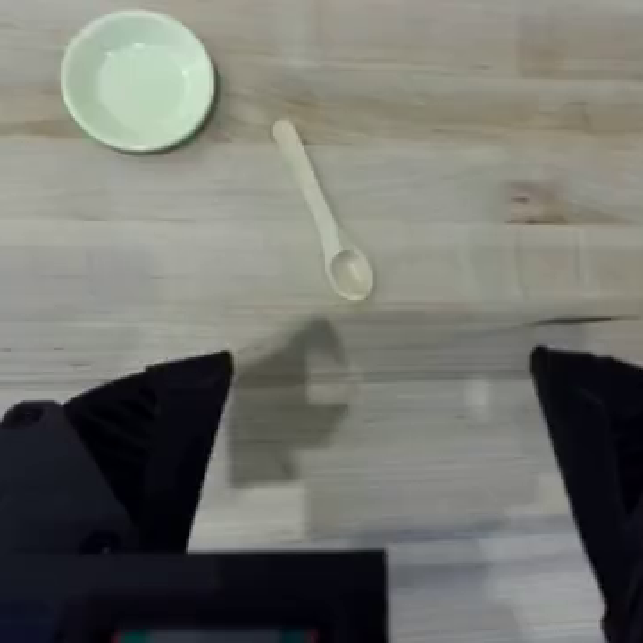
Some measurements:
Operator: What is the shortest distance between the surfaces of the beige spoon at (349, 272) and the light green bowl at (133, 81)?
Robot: 35 millimeters.
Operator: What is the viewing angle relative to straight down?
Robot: 6°.
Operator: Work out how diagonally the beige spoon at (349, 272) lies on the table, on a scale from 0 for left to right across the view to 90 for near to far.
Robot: 61°.
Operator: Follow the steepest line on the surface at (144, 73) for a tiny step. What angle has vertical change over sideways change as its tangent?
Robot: 1°.
